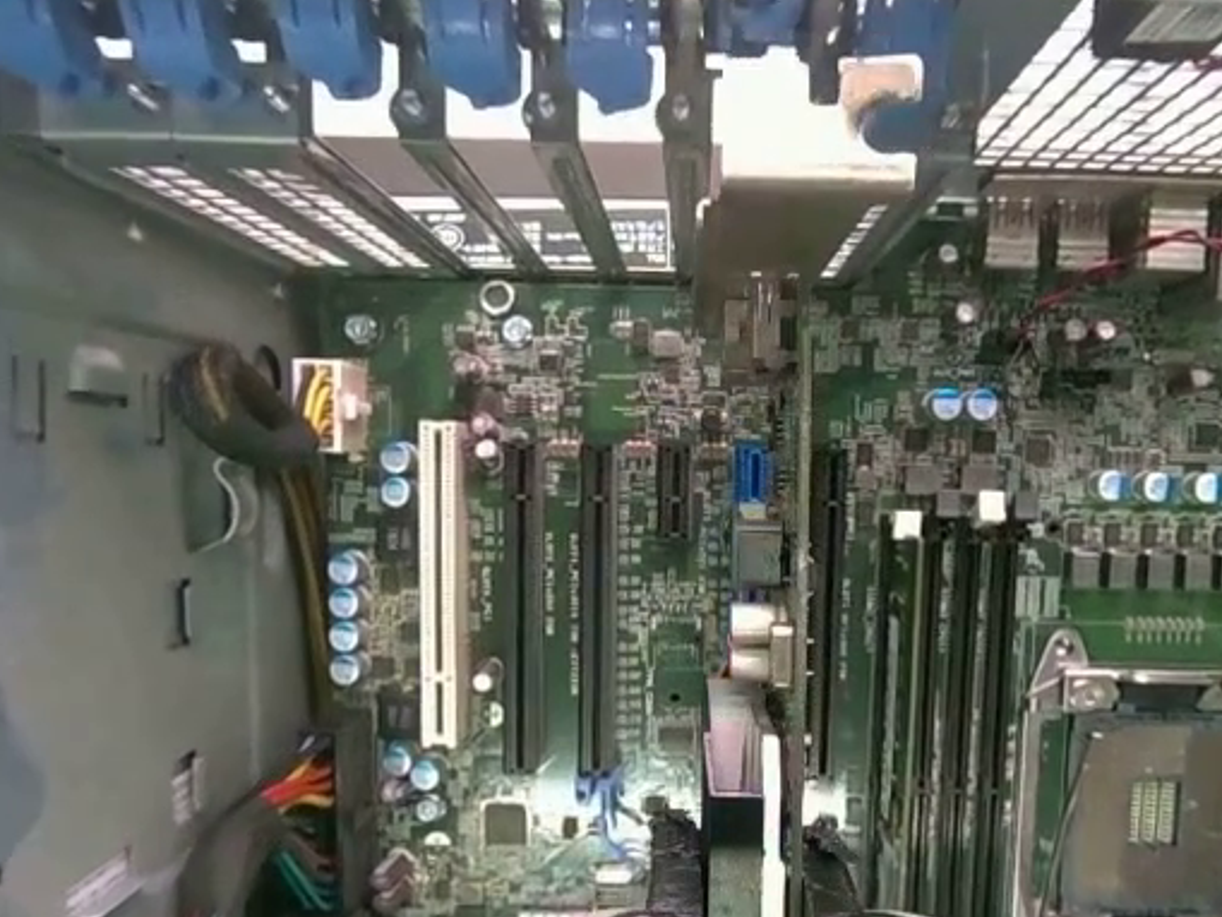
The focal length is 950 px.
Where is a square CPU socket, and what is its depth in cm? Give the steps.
Position in the image: (1165, 843)
Edges: (1164, 716), (1164, 915)
Apparent size = 915 - 716 = 199 px
Physical size ≈ 5.8 cm
Distance from the camera = focal length · physical size / apparent size = 950 · 5.8 / 199 = 27.7 cm
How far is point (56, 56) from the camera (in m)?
0.13
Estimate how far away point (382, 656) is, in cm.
25.9
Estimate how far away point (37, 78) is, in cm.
13.6
